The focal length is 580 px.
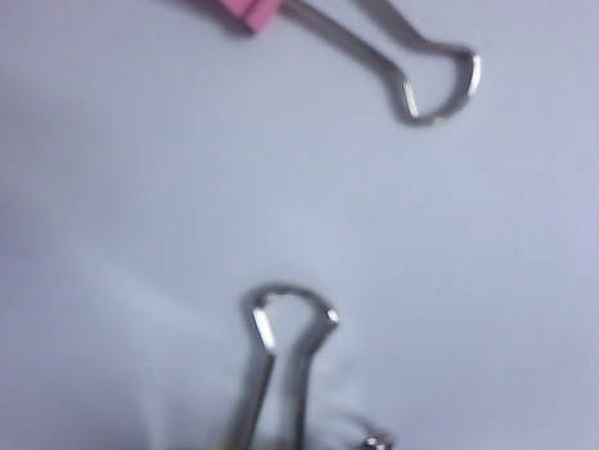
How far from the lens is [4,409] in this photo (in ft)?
0.34

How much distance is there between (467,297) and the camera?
0.10 m

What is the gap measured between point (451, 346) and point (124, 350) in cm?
5.7

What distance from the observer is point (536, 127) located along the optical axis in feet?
0.31

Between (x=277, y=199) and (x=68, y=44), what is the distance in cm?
4.2

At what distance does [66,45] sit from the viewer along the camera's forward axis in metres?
0.10

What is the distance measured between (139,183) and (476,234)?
0.188 feet

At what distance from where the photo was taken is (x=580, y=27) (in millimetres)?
93

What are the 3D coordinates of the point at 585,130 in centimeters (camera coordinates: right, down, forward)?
(4.7, -1.5, 9.5)

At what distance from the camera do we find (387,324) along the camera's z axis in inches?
3.95

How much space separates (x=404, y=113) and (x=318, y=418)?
5.5 cm

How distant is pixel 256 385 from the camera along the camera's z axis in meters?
0.10

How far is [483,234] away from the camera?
0.10 meters

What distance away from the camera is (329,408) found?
10.2 cm

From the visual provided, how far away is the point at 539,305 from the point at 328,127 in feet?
0.15

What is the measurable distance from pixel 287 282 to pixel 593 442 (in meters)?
0.06

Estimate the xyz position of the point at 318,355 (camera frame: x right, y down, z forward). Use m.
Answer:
(0.003, 0.023, 0.101)

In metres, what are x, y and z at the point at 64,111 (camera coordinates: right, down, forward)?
(-0.038, -0.019, 0.098)
